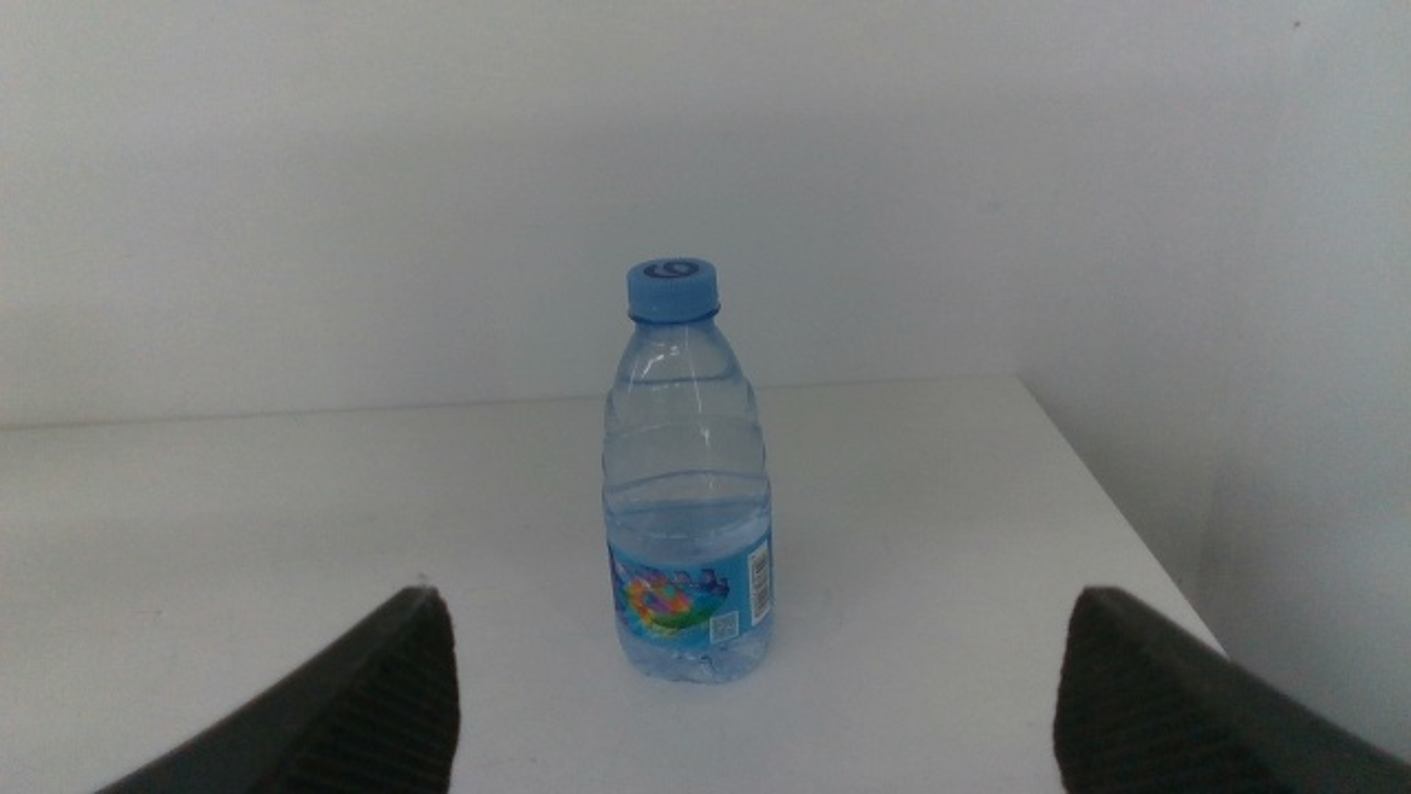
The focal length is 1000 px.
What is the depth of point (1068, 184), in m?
0.61
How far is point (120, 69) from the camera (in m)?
0.58
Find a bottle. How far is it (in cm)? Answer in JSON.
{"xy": [684, 440], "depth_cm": 35.9}
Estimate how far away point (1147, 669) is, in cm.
9.7
